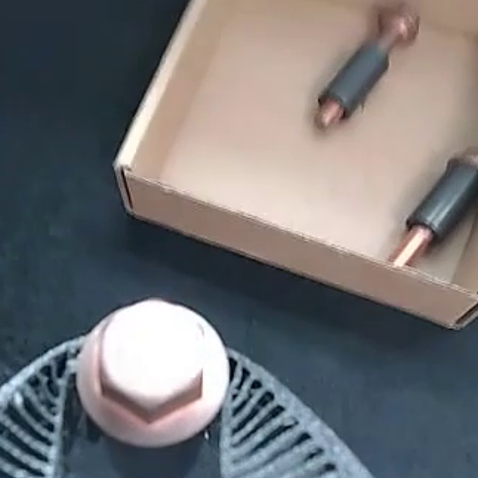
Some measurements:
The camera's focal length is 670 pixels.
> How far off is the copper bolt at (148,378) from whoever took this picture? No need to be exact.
11 cm
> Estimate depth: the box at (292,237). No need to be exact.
26 cm
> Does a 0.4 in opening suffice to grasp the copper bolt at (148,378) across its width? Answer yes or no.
no
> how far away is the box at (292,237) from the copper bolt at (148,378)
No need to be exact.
16 cm
